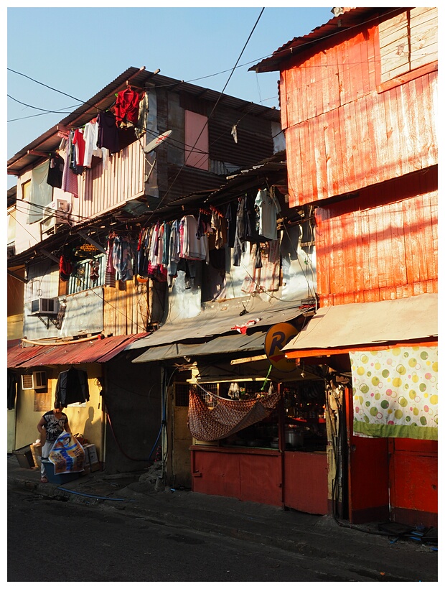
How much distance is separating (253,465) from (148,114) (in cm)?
1010

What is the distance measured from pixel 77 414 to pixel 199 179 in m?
8.32

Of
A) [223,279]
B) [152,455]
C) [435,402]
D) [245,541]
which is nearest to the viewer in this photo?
[435,402]

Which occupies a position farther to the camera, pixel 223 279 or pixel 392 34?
pixel 223 279

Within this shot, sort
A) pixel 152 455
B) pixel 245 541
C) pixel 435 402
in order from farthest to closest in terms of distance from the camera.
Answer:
pixel 152 455, pixel 245 541, pixel 435 402

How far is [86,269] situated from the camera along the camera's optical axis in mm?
20156

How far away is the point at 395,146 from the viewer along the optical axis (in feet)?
32.8

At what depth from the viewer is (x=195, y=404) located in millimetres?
13805

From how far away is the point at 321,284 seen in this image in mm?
11609

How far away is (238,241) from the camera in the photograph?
42.3ft

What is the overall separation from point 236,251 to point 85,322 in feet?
26.8

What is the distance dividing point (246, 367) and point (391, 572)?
6.03 metres

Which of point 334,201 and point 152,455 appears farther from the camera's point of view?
point 152,455

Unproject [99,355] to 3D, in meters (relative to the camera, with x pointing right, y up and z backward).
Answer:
(-3.27, -1.63, -15.87)

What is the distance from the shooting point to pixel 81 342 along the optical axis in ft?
62.7

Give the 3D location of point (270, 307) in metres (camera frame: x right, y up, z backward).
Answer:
(1.04, -0.27, -12.86)

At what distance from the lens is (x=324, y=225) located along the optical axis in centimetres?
1163

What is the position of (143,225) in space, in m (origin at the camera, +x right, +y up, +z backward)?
(-2.18, 1.88, -16.39)

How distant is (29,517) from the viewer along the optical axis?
1202 cm

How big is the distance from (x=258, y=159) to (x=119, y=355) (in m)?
7.97

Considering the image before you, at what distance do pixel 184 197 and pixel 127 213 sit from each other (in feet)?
14.5

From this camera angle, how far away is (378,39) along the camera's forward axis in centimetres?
1058

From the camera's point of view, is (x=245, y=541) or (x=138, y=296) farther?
(x=138, y=296)
